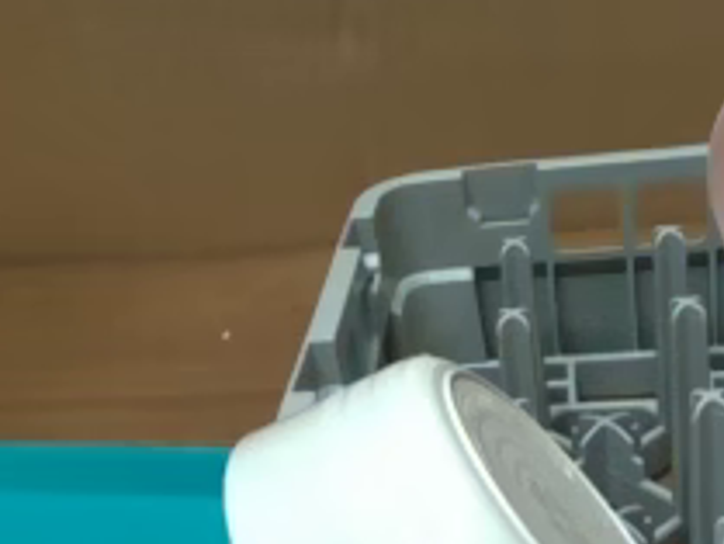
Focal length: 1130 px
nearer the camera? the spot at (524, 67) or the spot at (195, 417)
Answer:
spot at (195, 417)
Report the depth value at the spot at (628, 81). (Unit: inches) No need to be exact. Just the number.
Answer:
23
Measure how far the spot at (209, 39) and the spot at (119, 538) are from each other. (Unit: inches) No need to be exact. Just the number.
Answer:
12
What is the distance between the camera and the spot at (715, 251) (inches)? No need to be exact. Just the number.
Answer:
17
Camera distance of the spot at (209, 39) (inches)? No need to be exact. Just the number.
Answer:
24
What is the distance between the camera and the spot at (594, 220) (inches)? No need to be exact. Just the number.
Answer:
17
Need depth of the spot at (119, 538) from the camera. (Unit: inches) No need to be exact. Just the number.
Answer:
17
